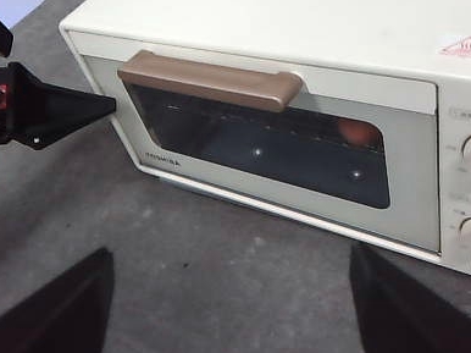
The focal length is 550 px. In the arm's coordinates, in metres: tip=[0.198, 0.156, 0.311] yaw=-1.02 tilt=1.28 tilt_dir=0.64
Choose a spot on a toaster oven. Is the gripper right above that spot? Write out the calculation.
Toaster oven: pixel (365, 71)
Going straight down, the gripper lands: below the picture
Offset right in the picture ≈ 0.053 m
Offset up in the picture ≈ 0.183 m
Picture right, in the arm's axes = (cos(yaw), sin(yaw)) = (cos(-1.02), sin(-1.02)) = (0.523, -0.852)
Picture up, in the arm's axes = (-sin(yaw), cos(yaw)) = (0.852, 0.523)
Move = offset right × picture right + offset up × picture up = 0.053 × (0.523, -0.852) + 0.183 × (0.852, 0.523) = (0.184, 0.051) m
New position = tip + move = (0.198, 0.156) + (0.184, 0.051) = (0.382, 0.207) m
Length of the move = √(0.184² + 0.051²) = 0.191 m
Lined up (within 0.02 m)? 0.191 ≥ 0.02, so no
